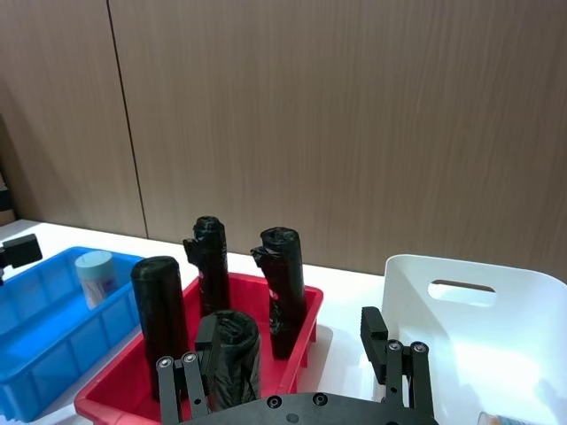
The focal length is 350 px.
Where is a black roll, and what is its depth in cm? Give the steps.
Pixel: (156, 281)
Opposite edges: (141, 330), (185, 324)
Apparent size = √((185 − 141)² + (330 − 324)²) = 44 px
Real size ≈ 4.2 cm
Depth = focal length × real size / apparent size = 350 × 4.2 / 44 = 33.4 cm
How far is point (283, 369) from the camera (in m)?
0.412
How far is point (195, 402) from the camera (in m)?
0.120
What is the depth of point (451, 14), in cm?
45.2
